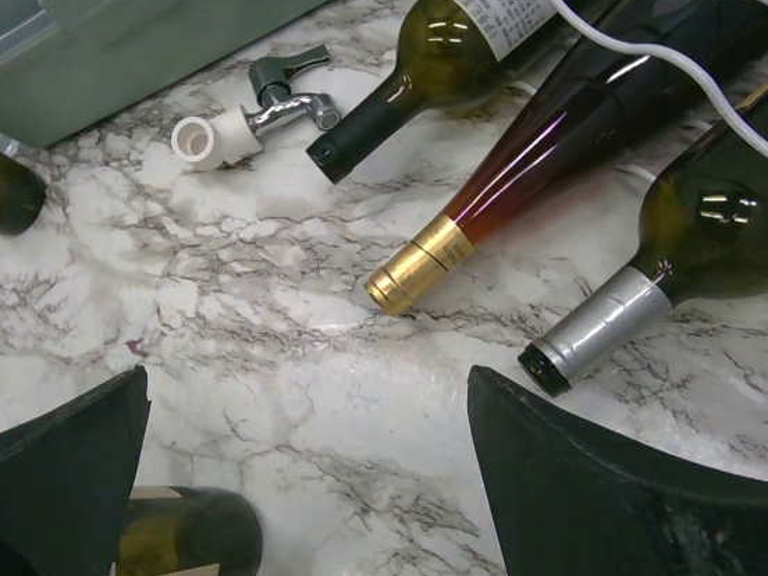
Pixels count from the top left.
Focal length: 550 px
> Does a rightward nudge carry the white cap at (206, 145) away from the centre or toward the centre of the image?
toward the centre
> Should a rope on the white cap at (206, 145) be pulled leftwards to centre it in the frame?
no
